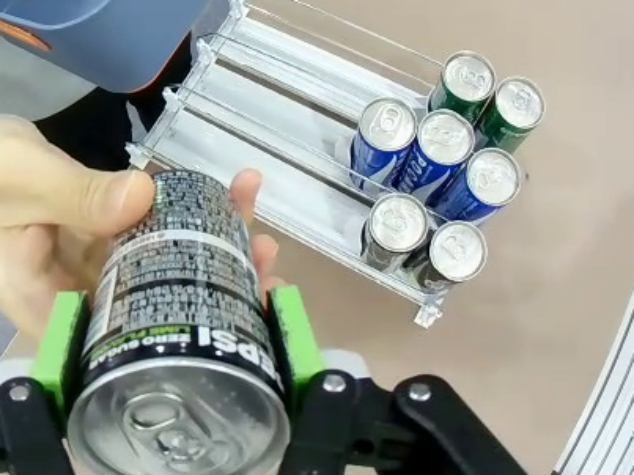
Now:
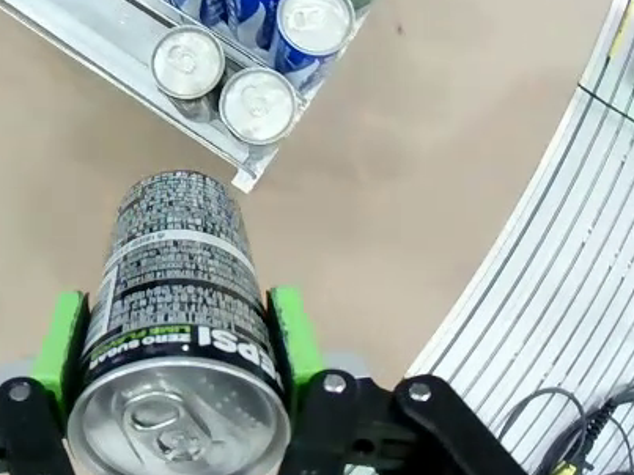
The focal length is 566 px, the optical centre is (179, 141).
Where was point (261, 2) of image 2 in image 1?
[449, 169]
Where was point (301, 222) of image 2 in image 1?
[470, 345]
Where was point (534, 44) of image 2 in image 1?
[625, 169]
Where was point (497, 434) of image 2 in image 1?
out of view
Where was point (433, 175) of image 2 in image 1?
[565, 290]
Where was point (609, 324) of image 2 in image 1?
out of view
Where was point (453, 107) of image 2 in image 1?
[574, 232]
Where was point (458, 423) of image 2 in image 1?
on the gripper
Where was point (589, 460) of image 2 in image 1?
out of view
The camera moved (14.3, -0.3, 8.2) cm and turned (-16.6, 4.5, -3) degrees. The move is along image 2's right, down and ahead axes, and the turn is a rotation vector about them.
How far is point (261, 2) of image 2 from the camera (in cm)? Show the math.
Same point in image 1: (449, 169)
Lens distortion: too large to triangulate
Depth by eye ≈ 37.6 cm
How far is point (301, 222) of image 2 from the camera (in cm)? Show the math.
Same point in image 1: (470, 345)
Lens distortion: too large to triangulate
Depth by eye ≈ 48.6 cm
